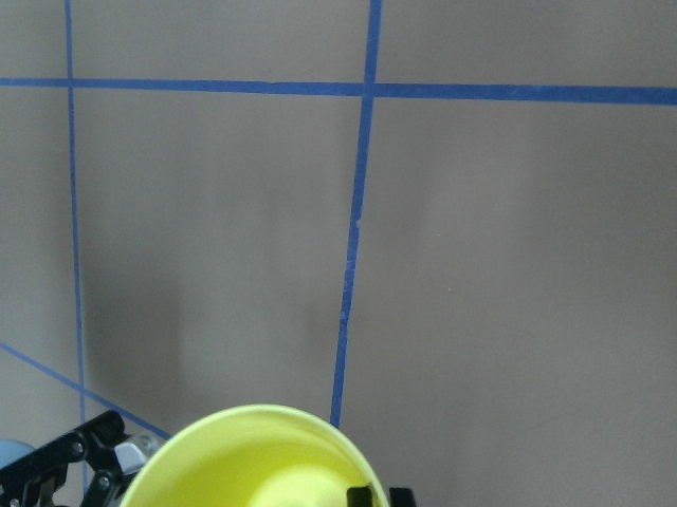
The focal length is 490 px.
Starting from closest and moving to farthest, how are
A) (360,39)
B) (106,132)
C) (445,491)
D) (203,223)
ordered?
(360,39) < (445,491) < (203,223) < (106,132)

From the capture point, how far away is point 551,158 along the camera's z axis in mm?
318

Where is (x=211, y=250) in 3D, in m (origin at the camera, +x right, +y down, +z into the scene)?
(-0.130, -0.001, 0.496)

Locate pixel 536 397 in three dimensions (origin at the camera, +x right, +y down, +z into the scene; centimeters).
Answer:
(14.1, 10.4, 34.7)

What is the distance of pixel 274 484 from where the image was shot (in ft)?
0.740

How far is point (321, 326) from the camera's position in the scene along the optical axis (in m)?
0.438

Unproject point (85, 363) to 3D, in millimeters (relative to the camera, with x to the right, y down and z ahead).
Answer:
(-344, 153, 662)

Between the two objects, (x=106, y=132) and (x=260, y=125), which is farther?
(x=106, y=132)

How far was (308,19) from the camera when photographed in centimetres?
39.5

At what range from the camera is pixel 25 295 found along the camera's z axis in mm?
716

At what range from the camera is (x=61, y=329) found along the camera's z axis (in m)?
0.678

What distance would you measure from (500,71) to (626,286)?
0.530ft

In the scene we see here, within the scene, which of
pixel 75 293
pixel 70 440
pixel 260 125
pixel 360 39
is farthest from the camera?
pixel 75 293

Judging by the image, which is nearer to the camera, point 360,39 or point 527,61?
point 527,61

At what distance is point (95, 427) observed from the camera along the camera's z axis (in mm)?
246

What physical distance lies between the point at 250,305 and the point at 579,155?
12.43 inches

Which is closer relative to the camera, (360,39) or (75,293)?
(360,39)

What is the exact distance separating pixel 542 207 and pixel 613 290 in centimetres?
6.9

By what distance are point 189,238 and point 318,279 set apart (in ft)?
0.535

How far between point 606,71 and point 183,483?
12.52 inches

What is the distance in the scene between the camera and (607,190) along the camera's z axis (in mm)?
304

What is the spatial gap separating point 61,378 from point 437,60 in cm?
66.9

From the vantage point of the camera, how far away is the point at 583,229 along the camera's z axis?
0.314 metres
